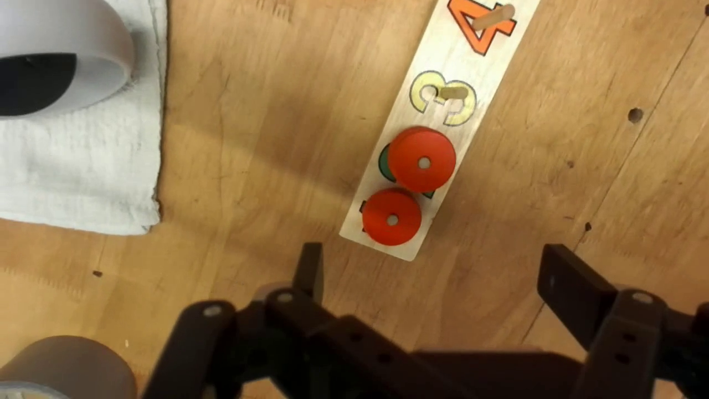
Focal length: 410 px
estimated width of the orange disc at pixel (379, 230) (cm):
3.6
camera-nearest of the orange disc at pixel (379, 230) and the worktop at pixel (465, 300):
orange disc
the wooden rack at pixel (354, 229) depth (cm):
26.8
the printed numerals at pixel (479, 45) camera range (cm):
23.4
